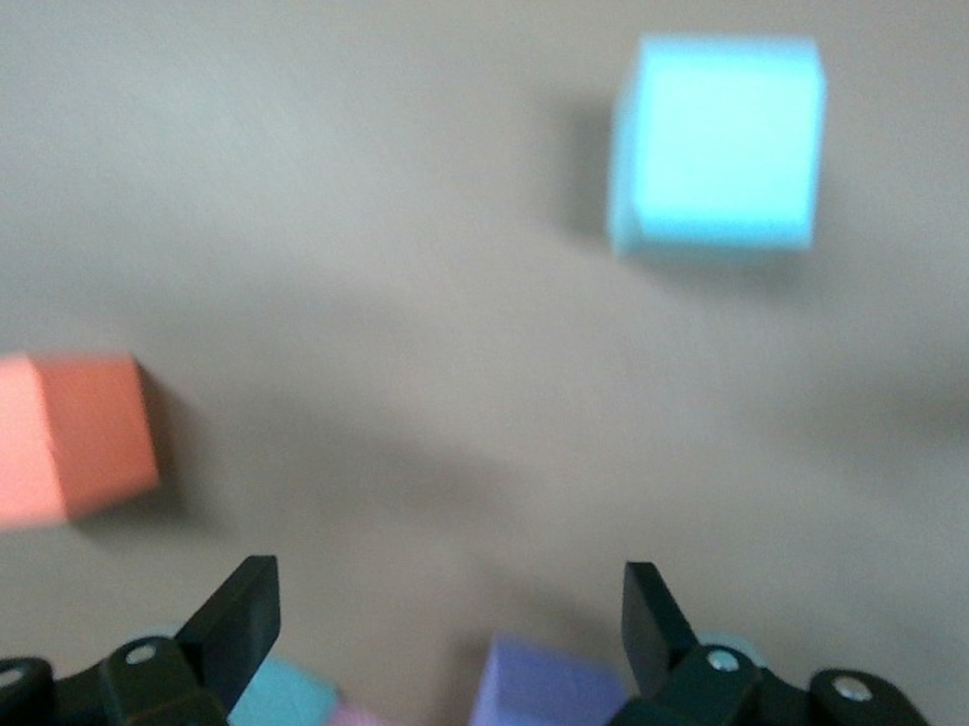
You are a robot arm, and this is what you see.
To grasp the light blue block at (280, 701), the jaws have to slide left.
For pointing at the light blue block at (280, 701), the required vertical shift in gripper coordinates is down.
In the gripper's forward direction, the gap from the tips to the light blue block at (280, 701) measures 0.090 m.
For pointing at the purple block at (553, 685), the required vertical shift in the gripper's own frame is down.
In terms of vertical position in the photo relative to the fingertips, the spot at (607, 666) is further down.
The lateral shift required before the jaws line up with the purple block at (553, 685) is 0.037 m to the right.
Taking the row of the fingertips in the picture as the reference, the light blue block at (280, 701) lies below it.
